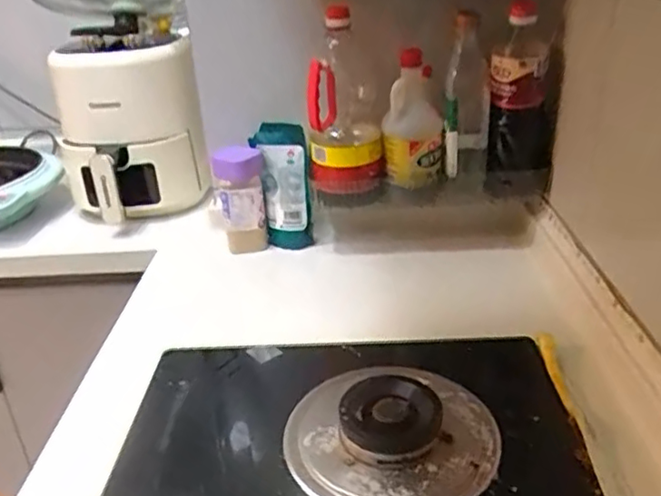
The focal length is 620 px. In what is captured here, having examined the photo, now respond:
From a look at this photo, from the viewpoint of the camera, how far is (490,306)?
85.4 centimetres

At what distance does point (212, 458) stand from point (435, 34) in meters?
1.55

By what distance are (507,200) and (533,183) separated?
0.171 feet

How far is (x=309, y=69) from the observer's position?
0.85 m

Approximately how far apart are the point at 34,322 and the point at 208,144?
44.7 centimetres

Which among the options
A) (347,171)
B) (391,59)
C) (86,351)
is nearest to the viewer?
(391,59)

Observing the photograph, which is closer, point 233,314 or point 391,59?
point 391,59

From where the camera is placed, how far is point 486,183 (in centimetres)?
87.8

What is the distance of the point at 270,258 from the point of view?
41.08 inches

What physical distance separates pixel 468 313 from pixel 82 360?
642 millimetres

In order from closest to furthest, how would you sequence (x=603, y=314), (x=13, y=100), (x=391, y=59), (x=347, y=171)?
(x=603, y=314) → (x=391, y=59) → (x=347, y=171) → (x=13, y=100)

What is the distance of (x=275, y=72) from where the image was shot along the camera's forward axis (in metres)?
0.87

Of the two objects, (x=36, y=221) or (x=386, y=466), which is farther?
(x=36, y=221)

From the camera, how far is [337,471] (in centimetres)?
55.9

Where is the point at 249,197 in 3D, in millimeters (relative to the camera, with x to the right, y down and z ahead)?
(-123, -76, 943)

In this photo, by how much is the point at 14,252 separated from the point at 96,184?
0.24 meters

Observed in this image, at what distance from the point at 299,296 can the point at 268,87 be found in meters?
0.34

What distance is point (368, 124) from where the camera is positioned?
0.92 m

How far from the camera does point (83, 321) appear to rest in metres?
1.05

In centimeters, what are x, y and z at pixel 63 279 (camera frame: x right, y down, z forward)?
(-46.3, 5.4, 108.1)

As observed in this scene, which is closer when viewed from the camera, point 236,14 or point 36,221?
point 236,14

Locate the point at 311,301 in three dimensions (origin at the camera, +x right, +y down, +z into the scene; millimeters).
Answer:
(-30, 86, 1015)

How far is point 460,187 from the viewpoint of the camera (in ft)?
2.96
